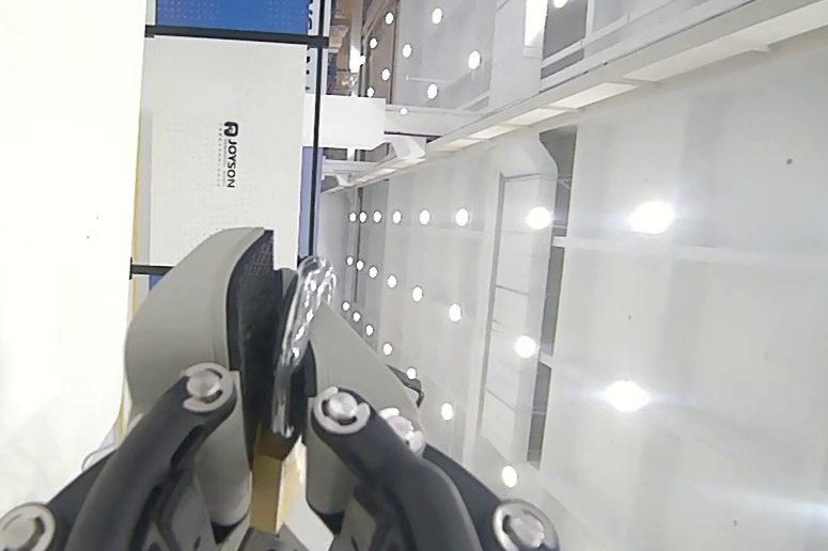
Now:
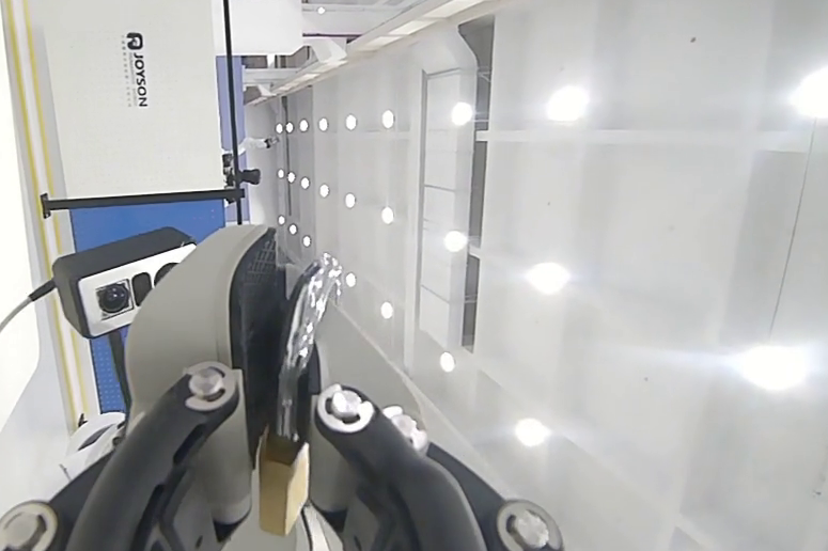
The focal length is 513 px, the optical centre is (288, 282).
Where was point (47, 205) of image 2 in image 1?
[132, 270]
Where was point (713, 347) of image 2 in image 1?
[812, 492]
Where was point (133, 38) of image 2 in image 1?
[229, 127]
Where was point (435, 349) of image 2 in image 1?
[497, 460]
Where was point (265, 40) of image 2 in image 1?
[348, 134]
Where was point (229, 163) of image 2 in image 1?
[303, 247]
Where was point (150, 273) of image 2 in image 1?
hidden
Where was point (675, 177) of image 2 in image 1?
[770, 301]
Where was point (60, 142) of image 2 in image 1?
[151, 212]
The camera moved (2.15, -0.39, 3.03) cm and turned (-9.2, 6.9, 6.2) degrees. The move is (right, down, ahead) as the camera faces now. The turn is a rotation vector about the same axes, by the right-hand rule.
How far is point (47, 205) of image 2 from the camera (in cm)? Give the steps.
Match in image 1: (132, 270)
Lens distortion: small
Without the rotation = (132, 270) rotated by (9.2, -6.9, -6.2) degrees = (54, 206)
Shift in x = 54 - 47 = 7 px, too small to triangulate
Depth by eye: about 286.5 cm
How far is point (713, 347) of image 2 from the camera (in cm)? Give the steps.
Match in image 1: (812, 492)
Lens distortion: too large to triangulate
Depth by eye: about 371.2 cm
